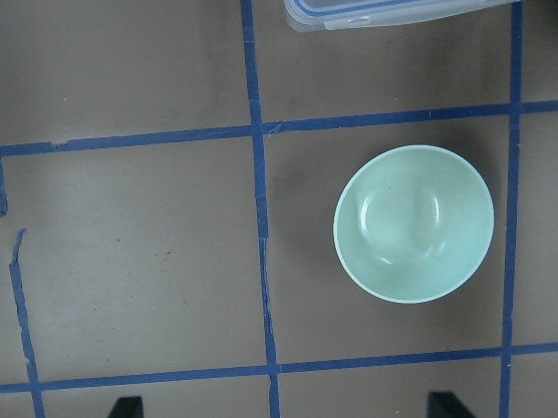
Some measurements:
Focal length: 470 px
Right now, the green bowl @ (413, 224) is 32.4 centimeters from the gripper tips.
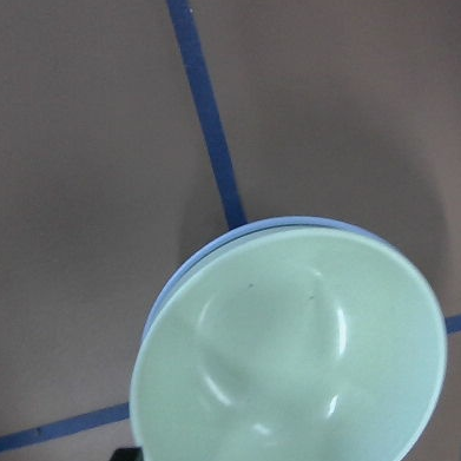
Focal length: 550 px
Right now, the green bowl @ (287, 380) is 13.5 centimeters from the gripper tips.
